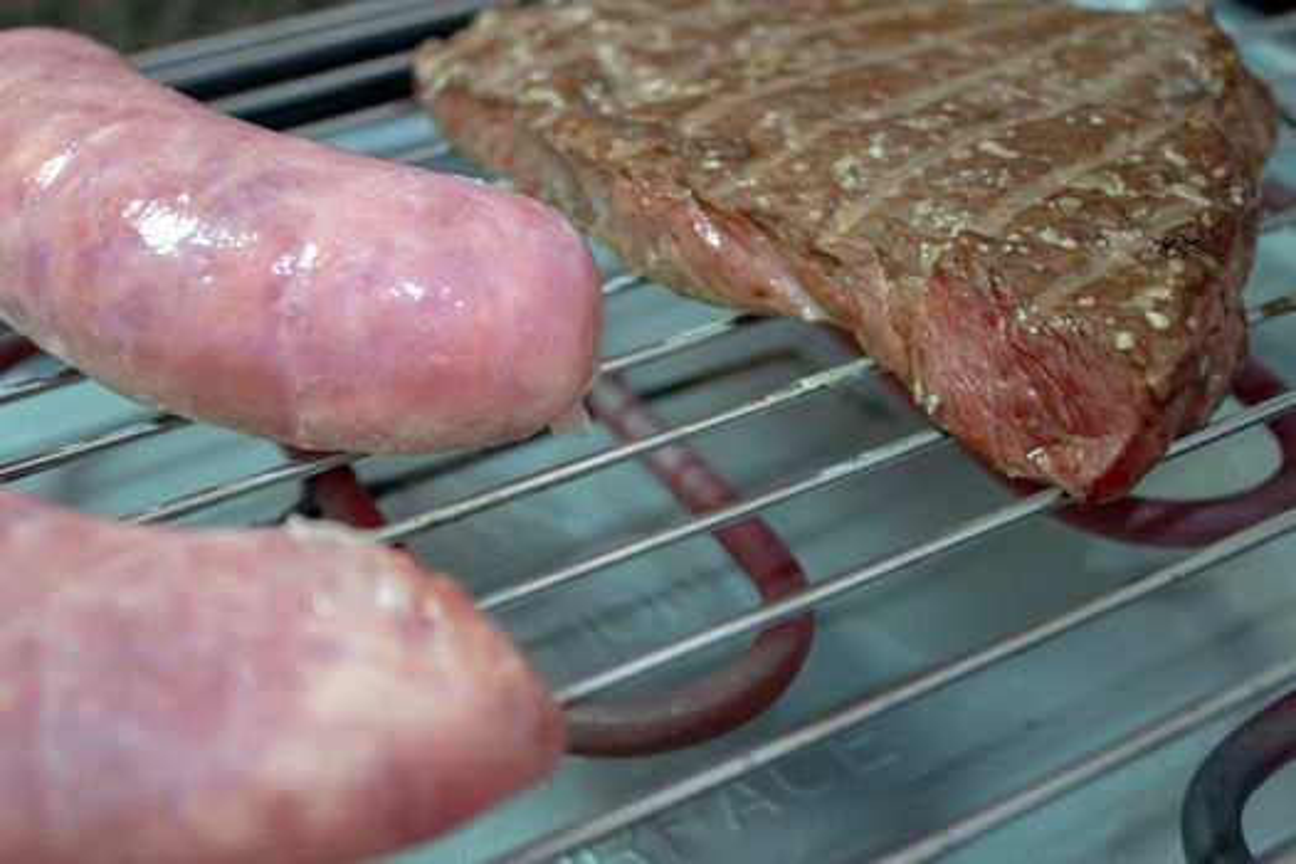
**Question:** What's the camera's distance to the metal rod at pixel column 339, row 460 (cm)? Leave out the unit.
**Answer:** 38

